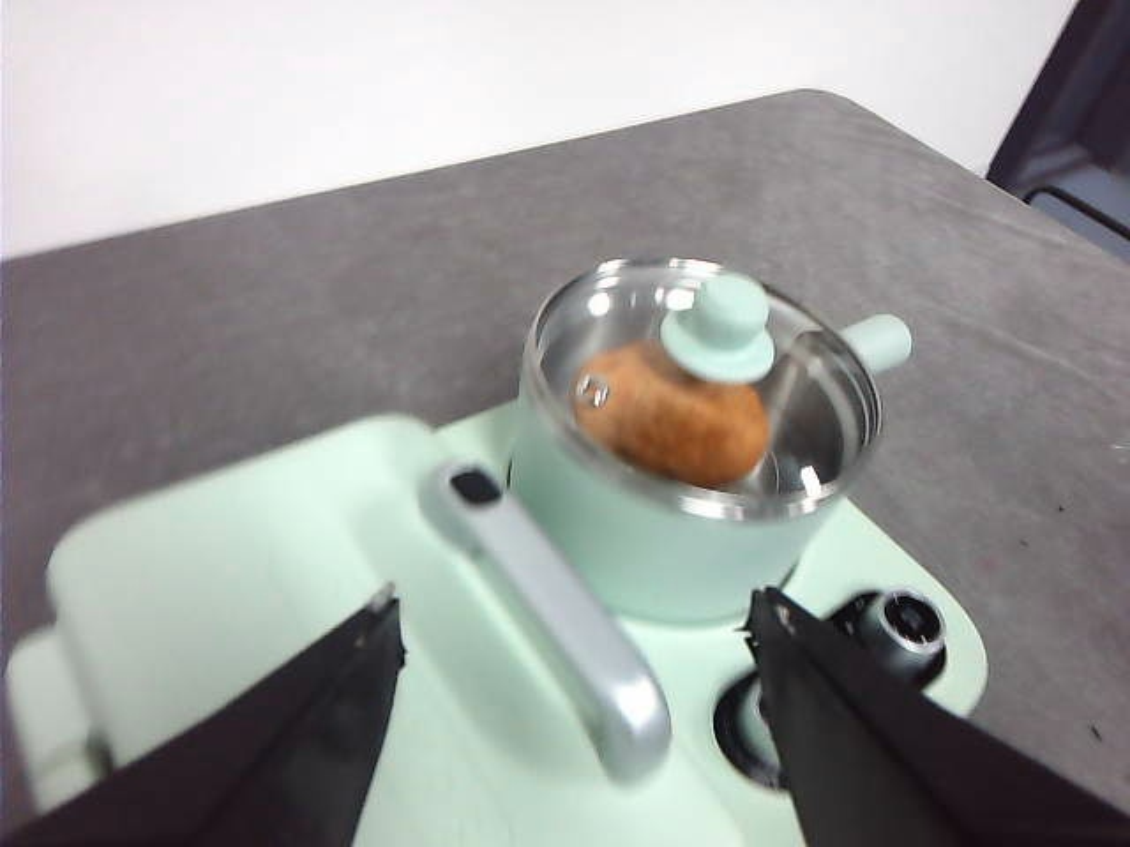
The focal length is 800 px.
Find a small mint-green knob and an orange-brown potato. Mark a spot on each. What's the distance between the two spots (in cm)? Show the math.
Small mint-green knob: at (719, 343), depth ≈ 32.7 cm
Orange-brown potato: at (684, 427), depth ≈ 35.1 cm
Gap in the image plane ≈ 3.7 cm
Depth gap = 35.1 - 32.7 = 2.4 cm
Straight-line distance = √(gap in the image plane² + depth gap²) = √(3.7² + 2.4²) = 4.4 cm
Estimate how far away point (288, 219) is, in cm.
61.9
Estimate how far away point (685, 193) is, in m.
0.746
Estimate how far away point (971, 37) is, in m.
1.116
